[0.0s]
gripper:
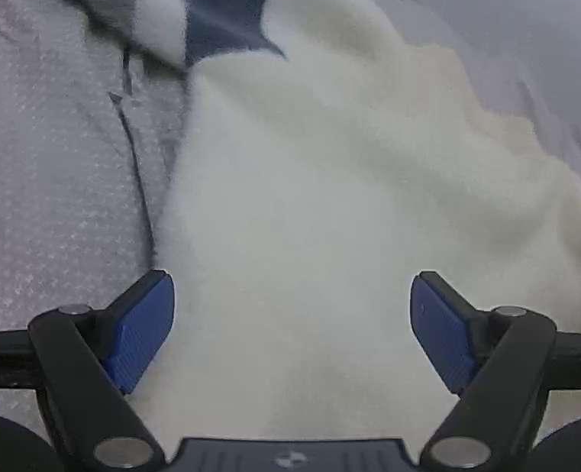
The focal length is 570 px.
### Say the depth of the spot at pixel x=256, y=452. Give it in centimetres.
~6.6 cm

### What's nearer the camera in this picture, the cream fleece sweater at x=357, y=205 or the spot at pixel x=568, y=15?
the cream fleece sweater at x=357, y=205

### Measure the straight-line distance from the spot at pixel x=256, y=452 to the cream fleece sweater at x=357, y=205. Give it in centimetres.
~30.6 cm

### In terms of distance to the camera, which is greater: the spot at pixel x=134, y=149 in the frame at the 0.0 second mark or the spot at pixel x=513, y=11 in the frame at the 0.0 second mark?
the spot at pixel x=513, y=11 in the frame at the 0.0 second mark

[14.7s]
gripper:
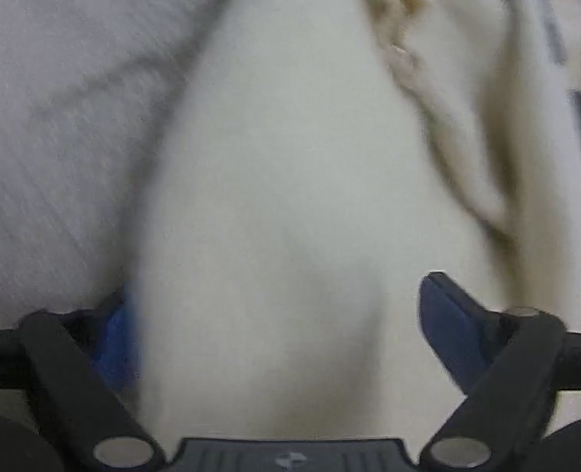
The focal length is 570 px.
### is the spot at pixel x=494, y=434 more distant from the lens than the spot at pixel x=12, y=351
no

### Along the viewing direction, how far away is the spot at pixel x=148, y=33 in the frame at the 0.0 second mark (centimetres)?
~35.1 cm

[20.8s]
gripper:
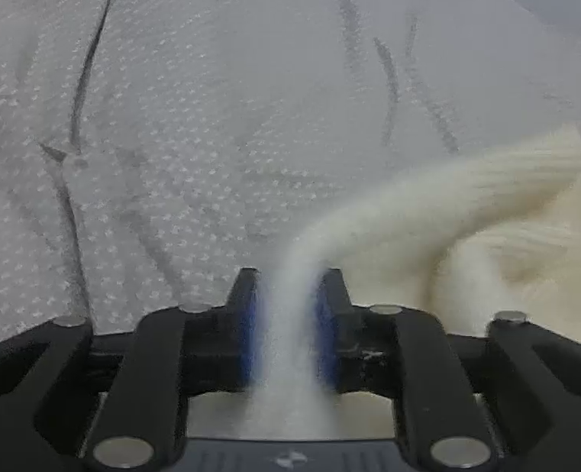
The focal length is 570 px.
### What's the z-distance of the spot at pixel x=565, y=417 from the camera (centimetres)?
~6.7 cm

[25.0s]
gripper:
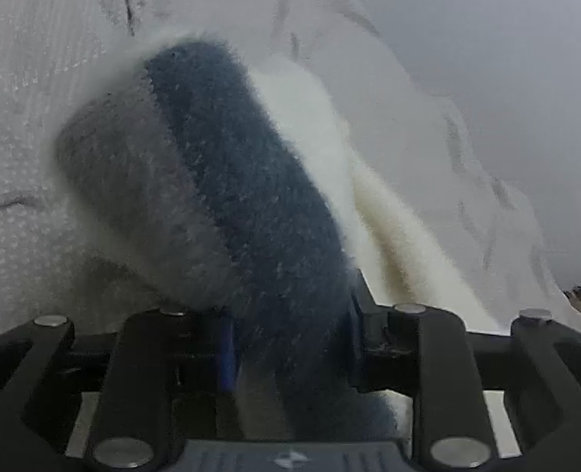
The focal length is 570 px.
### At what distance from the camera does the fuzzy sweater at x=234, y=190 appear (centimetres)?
~10.8 cm

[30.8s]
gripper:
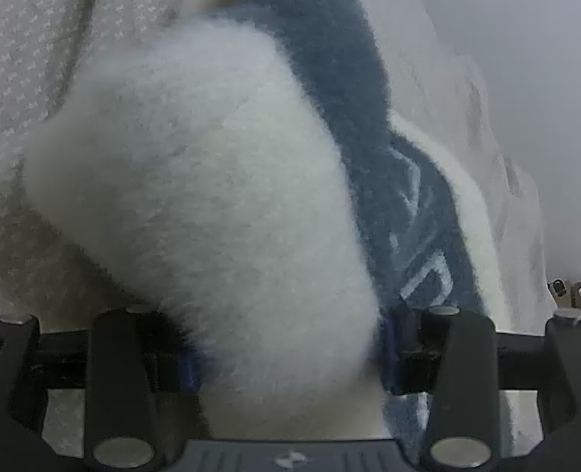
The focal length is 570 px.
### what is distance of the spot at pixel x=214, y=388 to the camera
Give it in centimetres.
~11.4 cm

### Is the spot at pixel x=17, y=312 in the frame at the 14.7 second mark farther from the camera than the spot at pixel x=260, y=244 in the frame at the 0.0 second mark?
no

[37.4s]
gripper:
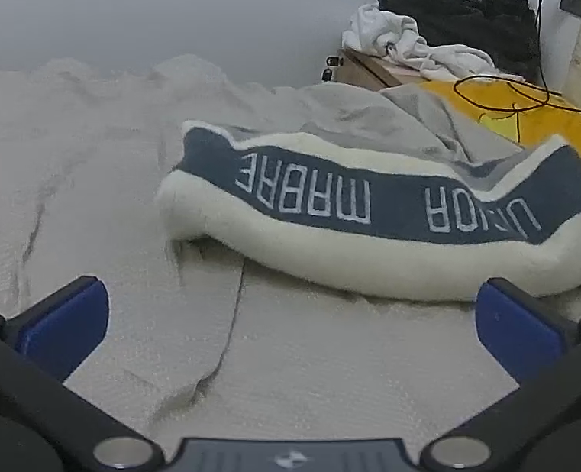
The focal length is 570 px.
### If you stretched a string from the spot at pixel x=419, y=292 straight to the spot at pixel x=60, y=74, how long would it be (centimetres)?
~74.1 cm

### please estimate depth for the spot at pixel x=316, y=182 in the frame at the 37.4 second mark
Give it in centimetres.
~41.3 cm

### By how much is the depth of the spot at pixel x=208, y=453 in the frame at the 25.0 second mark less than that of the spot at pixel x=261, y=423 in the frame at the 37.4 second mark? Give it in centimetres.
24.4 cm

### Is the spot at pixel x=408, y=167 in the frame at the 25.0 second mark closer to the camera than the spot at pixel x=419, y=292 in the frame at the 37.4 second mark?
no

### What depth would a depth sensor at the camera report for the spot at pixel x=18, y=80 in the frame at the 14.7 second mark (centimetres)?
~15.6 cm

